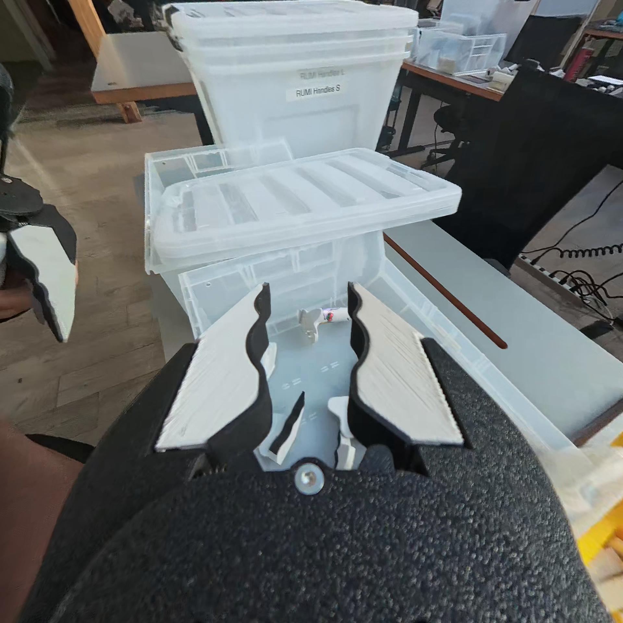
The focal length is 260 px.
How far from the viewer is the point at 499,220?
2.839 feet

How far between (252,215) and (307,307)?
195mm

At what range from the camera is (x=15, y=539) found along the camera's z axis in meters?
0.227

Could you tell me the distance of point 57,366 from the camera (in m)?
1.250

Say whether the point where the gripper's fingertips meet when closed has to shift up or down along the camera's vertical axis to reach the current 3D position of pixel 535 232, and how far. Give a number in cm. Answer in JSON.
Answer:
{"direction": "up", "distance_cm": 22.0}

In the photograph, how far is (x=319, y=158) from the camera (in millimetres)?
694

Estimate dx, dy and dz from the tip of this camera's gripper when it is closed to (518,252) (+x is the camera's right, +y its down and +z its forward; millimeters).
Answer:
(659, -172, 679)

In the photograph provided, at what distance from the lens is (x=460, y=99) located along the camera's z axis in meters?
1.714

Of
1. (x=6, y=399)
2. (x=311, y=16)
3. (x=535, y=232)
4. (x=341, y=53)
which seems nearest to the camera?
(x=311, y=16)

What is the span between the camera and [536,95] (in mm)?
775

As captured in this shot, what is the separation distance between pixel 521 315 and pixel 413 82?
2.294m

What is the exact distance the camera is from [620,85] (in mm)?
1271

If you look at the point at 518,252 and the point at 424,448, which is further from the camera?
the point at 518,252

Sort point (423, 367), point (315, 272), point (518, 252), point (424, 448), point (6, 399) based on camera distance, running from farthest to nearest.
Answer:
point (6, 399)
point (518, 252)
point (315, 272)
point (423, 367)
point (424, 448)

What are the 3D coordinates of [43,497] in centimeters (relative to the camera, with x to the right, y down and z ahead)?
(-27.1, 18.8, 26.4)

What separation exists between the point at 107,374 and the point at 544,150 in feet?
6.087

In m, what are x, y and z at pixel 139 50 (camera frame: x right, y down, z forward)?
(-0.755, -1.144, 1.147)

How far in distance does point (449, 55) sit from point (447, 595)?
2.553m

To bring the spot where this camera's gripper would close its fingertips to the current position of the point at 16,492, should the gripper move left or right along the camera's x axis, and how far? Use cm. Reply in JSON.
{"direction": "left", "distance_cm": 27.5}

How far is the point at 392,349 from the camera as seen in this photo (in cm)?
9.0

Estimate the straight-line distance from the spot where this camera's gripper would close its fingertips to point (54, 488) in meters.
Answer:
0.366

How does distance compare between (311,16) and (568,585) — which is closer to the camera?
(568,585)

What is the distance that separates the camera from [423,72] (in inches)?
70.04

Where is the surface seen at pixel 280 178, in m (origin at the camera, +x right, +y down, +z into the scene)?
(-0.071, -0.301, 0.591)

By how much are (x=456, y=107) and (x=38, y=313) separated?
93.77 inches

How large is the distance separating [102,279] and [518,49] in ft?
10.786

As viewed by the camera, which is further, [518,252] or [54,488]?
[518,252]
